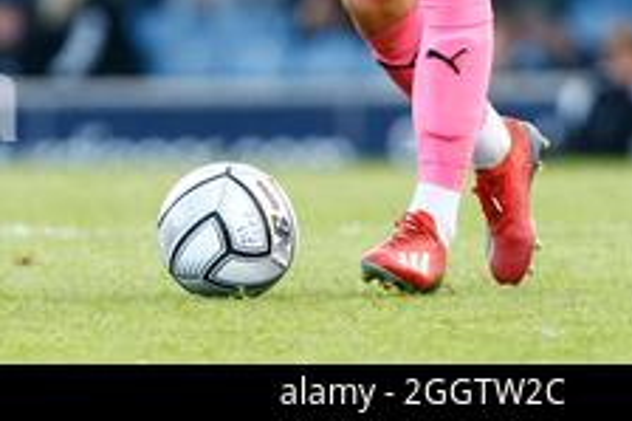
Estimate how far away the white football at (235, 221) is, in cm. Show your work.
Edge pixels: (156, 229), (297, 229)
Actual span ≈ 29.8 cm
Span in pixels = 297 - 156 = 141 px
Focal length ≈ 3520 px
Distance = focal length × actual span / span in pixels = 3520 × 29.8 / 141 = 743.9 cm
